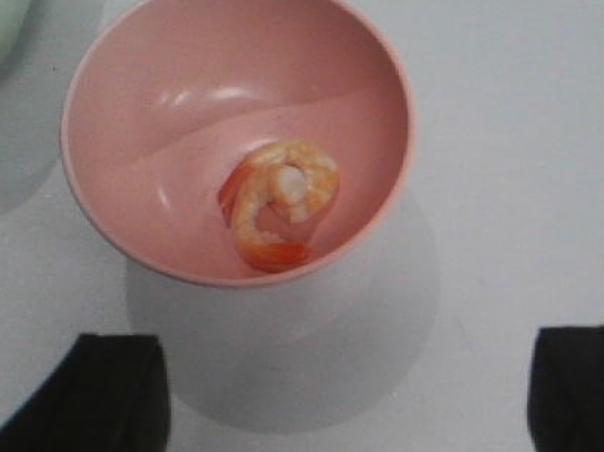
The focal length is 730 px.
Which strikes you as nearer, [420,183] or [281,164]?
[281,164]

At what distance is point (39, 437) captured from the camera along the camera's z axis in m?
0.09

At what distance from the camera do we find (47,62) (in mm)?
358

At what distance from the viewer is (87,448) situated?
84mm

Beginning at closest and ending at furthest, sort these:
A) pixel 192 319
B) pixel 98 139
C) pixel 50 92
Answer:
pixel 98 139, pixel 192 319, pixel 50 92

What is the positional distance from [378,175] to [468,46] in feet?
0.36

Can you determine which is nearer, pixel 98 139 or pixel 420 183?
pixel 98 139

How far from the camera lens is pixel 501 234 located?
32.9 cm

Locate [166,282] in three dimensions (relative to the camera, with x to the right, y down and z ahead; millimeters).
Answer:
(-59, 25, 323)

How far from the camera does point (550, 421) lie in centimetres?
10.2

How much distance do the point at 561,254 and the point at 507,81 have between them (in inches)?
3.58

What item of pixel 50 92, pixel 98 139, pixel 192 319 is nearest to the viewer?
pixel 98 139

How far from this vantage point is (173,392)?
1.008 ft

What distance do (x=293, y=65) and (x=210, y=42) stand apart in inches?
1.50

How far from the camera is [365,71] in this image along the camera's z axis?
309 millimetres

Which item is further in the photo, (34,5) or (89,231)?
(34,5)

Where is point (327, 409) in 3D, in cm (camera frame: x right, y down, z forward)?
(1.1, 7.6, 30.5)

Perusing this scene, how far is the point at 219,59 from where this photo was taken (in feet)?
1.07

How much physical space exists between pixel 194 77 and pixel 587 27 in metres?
0.20

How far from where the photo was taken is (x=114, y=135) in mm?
306

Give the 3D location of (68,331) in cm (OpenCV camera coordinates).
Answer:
(-9.8, 4.4, 31.6)

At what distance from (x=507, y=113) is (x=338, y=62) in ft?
0.30
